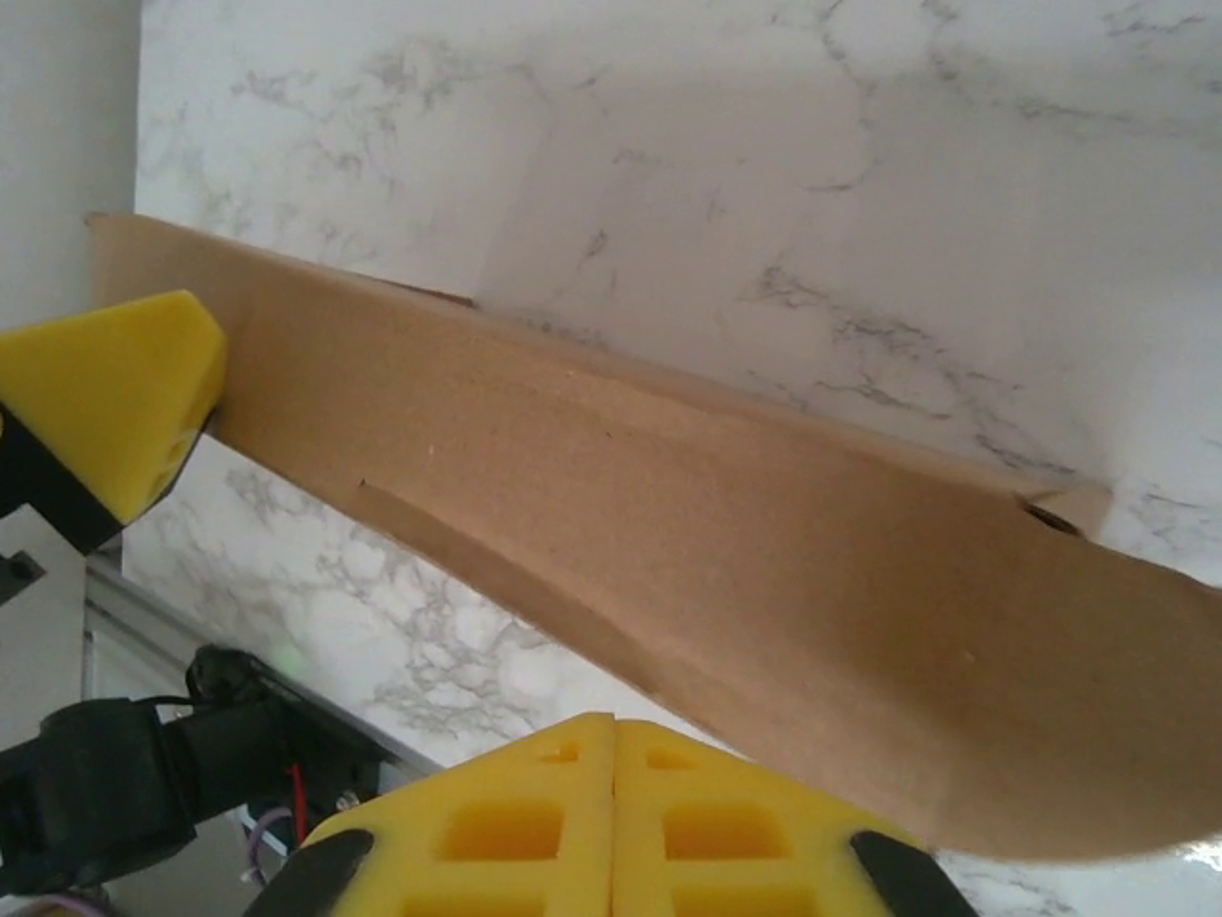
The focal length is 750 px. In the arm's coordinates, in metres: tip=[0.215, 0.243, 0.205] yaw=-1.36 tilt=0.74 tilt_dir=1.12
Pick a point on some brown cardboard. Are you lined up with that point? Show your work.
Brown cardboard: at (846, 600)
Spot straight below the gripper: (724, 696)
Offset right in the image: about 0.020 m
Offset up in the image: about 0.017 m
Image right, in the arm's axes = (cos(yaw), sin(yaw)) = (cos(-1.36), sin(-1.36)) = (0.209, -0.978)
Image up, in the arm's axes = (-sin(yaw), cos(yaw)) = (0.978, 0.209)
Move = offset right * image right + offset up * image up = 0.020 * (0.209, -0.978) + 0.017 * (0.978, 0.209) = (0.021, -0.016) m
Target = tip + move = (0.215, 0.243) + (0.021, -0.016) = (0.236, 0.227) m
Length of the move = sqrt(0.021^2 + (-0.016)^2) = 0.026 m
Lined up (within 0.02 m)? 0.026 >= 0.02, so no
